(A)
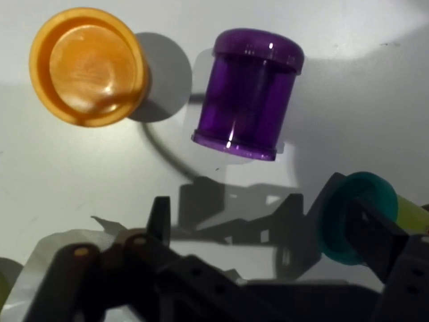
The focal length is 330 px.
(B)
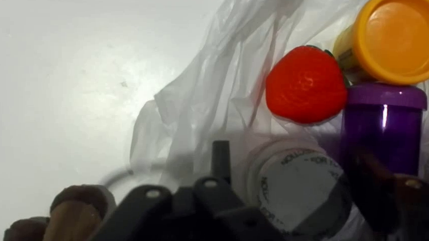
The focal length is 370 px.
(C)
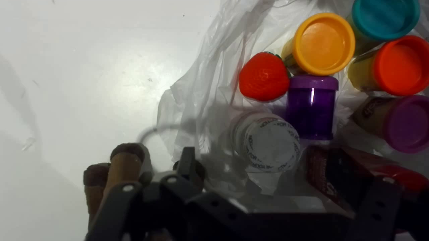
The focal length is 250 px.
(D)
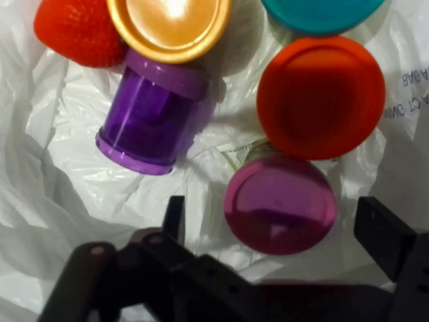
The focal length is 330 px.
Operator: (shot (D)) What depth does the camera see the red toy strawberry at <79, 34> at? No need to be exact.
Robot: 154 millimeters
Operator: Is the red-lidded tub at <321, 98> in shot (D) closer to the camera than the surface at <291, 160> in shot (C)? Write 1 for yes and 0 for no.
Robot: 1
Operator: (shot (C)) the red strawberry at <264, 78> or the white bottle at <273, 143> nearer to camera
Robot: the white bottle
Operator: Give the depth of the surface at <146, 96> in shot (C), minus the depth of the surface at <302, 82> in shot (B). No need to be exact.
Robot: 50 millimeters
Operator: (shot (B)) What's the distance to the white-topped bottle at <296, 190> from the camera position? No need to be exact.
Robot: 157 millimeters
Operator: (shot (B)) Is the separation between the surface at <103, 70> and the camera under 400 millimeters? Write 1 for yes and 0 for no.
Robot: 1
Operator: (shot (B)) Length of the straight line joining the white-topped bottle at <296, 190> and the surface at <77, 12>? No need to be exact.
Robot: 177 millimeters
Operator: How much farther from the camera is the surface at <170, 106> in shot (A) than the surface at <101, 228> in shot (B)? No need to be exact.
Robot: 94 millimeters
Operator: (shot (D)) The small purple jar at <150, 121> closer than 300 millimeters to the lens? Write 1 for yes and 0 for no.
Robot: 1
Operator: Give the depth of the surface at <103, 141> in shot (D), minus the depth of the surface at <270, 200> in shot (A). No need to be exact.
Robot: -36 millimeters
